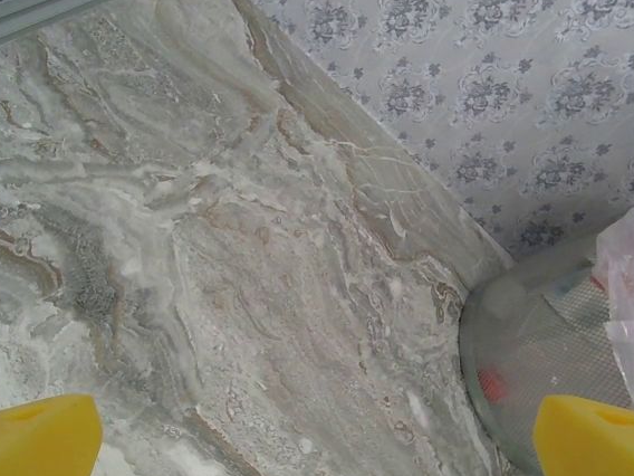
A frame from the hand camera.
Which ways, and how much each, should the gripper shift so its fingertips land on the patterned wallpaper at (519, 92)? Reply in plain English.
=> 20.2 cm to the right, 3.2 cm up and 39.3 cm forward in the gripper frame.
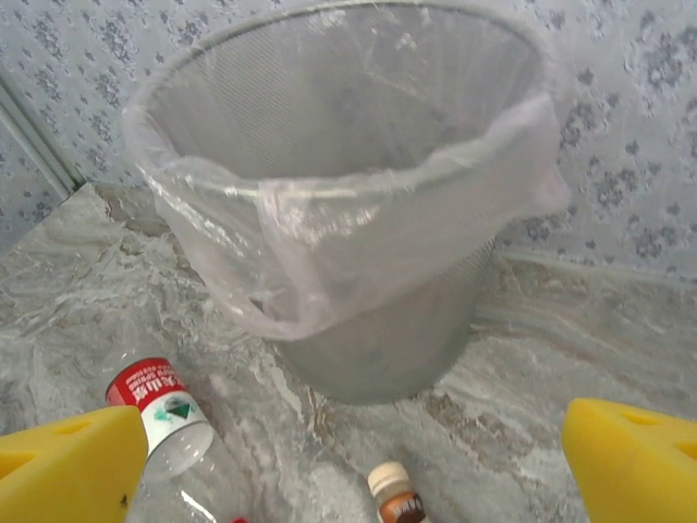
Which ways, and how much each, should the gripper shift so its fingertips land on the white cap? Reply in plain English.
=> 3.2 cm to the right, 22.5 cm down and 16.4 cm forward in the gripper frame.
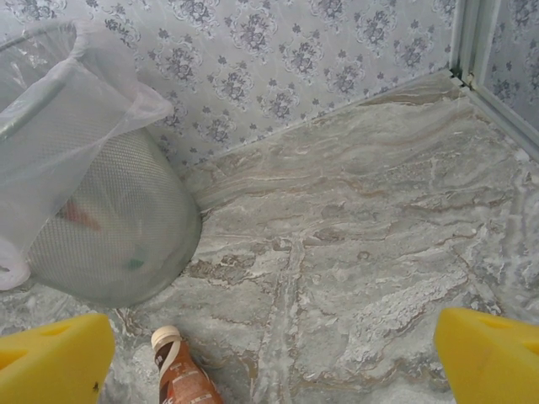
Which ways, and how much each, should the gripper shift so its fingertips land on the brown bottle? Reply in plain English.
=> 8.4 cm to the left, 22.1 cm down and 14.0 cm forward in the gripper frame.
